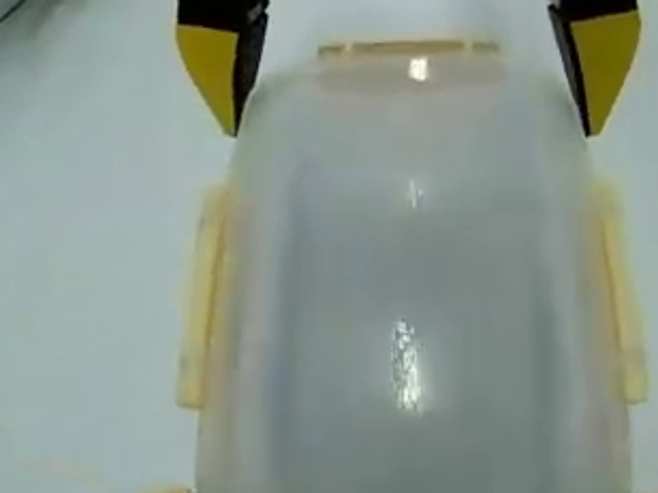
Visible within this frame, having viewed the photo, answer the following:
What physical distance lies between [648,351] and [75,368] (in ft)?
0.879

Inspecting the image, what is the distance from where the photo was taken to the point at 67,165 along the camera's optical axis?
10.21 inches

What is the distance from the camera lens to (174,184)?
0.751ft

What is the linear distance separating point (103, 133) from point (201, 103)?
0.240 ft

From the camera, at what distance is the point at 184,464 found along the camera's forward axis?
0.553 ft

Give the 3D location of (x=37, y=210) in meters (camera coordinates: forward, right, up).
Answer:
(0.250, -0.193, 0.028)

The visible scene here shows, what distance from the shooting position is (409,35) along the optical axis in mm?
246

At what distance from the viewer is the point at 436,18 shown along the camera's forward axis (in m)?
0.250

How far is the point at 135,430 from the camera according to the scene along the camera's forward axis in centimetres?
17.9

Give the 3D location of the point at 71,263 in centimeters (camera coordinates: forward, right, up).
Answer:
(22.5, -14.6, -0.6)

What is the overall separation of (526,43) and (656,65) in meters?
0.089

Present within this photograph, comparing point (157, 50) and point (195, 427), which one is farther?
point (157, 50)

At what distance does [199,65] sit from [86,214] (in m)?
0.155

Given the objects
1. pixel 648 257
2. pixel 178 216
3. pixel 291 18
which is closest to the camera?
pixel 648 257

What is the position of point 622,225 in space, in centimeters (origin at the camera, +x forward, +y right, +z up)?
(17.4, 13.2, 1.3)

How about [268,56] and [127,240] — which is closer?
[127,240]

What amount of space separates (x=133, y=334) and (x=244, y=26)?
0.147 meters

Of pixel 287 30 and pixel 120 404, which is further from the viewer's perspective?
pixel 287 30

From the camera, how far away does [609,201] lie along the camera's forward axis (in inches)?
7.09

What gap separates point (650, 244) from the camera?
0.552ft

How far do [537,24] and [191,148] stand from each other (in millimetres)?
218

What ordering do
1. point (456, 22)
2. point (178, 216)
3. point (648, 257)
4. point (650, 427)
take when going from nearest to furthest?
point (650, 427)
point (648, 257)
point (178, 216)
point (456, 22)

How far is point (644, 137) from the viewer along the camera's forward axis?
19.2 centimetres
